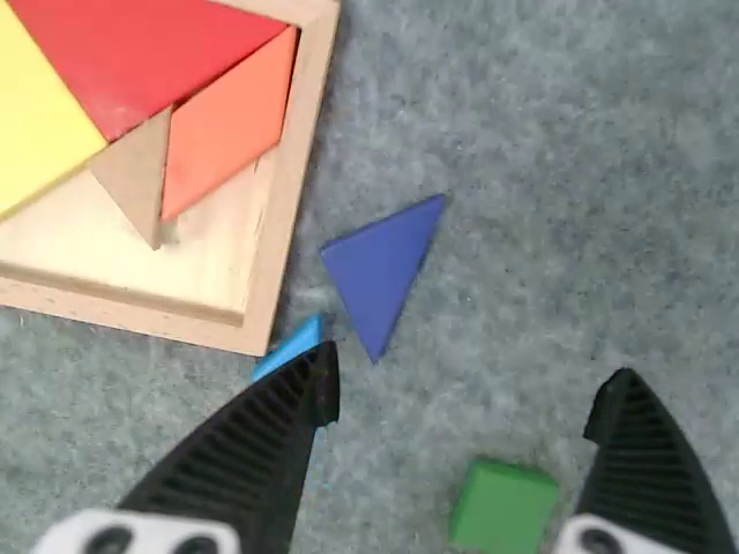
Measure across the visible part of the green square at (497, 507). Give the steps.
Actual size ≈ 3.7 cm
Edges: (457, 499), (548, 519)
Size in pixels = √((548 − 457)² + (519 − 499)²) = 93 px
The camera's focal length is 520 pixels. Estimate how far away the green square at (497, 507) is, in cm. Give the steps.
Distance = focal length × actual size ÷ size in pixels = 520 × 3.7 ÷ 93 = 20.7 cm
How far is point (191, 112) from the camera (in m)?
0.175
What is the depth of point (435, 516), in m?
0.218
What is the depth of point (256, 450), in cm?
9.3
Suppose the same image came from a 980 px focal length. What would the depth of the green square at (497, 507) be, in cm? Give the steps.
Distance = focal length × actual size ÷ size in pixels = 980 × 3.7 ÷ 93 = 39.0 cm
